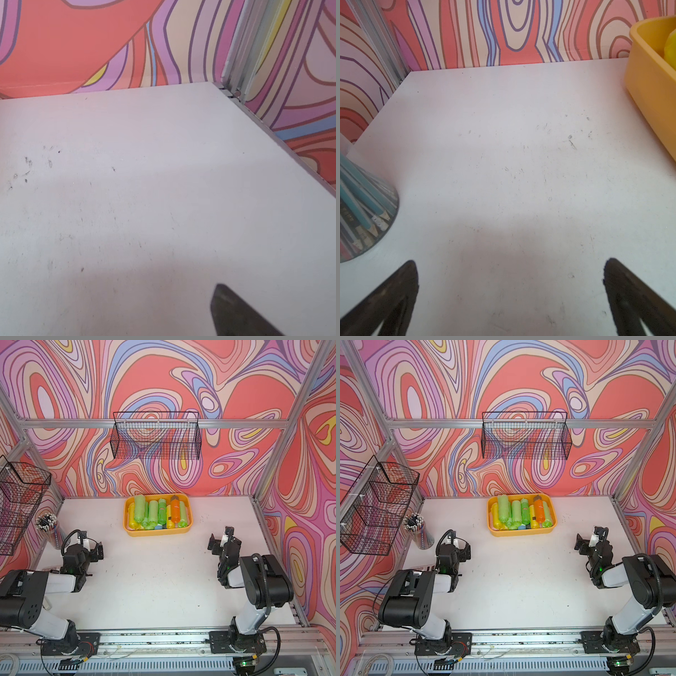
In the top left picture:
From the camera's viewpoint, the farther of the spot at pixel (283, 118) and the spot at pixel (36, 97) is the spot at pixel (283, 118).
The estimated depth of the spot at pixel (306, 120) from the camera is 378 mm.
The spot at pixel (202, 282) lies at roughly 197 mm from the camera.
